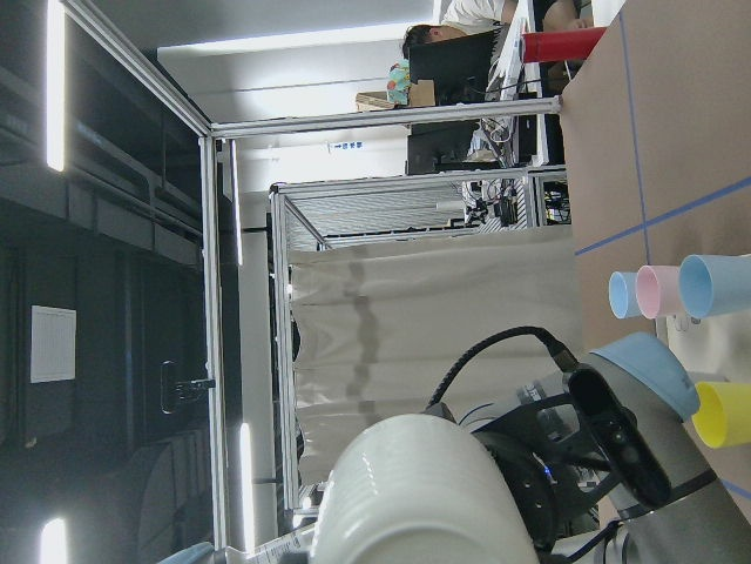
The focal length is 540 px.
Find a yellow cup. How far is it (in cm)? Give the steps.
Location: (723, 416)
Endpoints: (721, 382), (721, 447)
Size in pixels = 447 - 382 = 65 px
True size: about 7.2 cm
Depth = focal length * true size / size in pixels = 540 * 7.2 / 65 = 59.8 cm
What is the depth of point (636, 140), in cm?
96.6
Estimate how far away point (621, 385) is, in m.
0.391
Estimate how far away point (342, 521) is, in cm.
22.9
